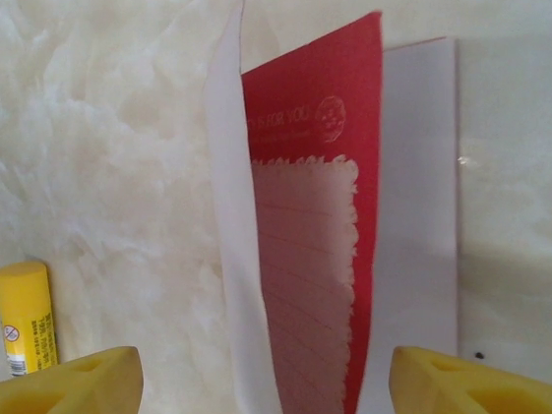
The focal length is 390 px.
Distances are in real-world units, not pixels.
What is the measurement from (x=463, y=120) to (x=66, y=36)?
176 mm

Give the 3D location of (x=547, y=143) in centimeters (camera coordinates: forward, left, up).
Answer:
(9.8, -6.8, 1.6)

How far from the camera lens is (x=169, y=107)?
0.511 ft

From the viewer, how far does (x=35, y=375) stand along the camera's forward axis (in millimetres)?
72

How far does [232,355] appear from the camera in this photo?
160mm

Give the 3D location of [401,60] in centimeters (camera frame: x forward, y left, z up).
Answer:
(11.1, -3.6, 4.1)

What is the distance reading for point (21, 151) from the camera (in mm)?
214

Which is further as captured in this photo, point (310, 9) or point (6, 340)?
point (6, 340)

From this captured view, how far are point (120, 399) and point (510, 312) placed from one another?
102 millimetres

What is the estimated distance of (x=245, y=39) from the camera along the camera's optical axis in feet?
0.442

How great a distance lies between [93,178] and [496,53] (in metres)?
0.170

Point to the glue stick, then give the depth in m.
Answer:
(25, 319), 0.204 m

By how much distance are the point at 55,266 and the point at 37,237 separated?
2.1cm

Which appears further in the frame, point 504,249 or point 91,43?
point 91,43

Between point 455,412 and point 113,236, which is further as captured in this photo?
point 113,236

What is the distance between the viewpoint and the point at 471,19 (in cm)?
10.2

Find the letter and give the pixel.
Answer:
(314, 274)

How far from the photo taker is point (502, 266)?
10.7 centimetres

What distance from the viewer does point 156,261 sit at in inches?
6.82
